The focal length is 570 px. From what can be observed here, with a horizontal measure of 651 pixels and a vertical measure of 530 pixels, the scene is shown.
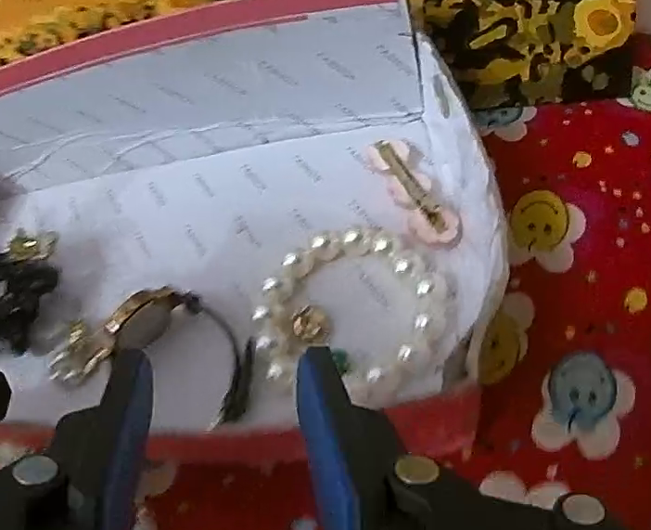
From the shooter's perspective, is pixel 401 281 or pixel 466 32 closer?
pixel 401 281

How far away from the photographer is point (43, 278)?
0.771ft

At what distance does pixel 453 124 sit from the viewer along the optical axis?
22.1 centimetres

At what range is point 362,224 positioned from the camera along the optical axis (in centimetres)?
24.4

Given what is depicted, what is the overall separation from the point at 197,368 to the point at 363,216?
95 millimetres

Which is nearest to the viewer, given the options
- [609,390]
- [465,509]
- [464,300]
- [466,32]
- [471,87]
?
[465,509]

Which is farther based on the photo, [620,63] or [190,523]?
[620,63]

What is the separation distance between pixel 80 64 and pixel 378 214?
15.6cm

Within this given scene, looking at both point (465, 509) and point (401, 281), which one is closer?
point (465, 509)

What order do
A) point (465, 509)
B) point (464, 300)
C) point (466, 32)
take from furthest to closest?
point (466, 32) → point (464, 300) → point (465, 509)

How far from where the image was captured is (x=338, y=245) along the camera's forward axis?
0.234m

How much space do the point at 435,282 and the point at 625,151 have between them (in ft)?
0.385

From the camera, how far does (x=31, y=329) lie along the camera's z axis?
248 millimetres

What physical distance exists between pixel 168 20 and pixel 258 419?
16.6 centimetres

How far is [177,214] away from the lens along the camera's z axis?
0.272 metres

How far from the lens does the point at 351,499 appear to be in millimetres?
78

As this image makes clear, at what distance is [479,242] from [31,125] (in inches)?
9.30

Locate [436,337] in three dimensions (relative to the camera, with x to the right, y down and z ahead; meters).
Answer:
(0.041, 0.026, 0.204)

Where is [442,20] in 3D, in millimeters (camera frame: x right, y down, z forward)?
(57, -108, 239)

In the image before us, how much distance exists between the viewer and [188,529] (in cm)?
18.6

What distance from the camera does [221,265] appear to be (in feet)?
0.812

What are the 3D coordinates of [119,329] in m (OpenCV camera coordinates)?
(-0.080, 0.026, 0.212)

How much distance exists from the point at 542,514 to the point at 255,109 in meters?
0.235
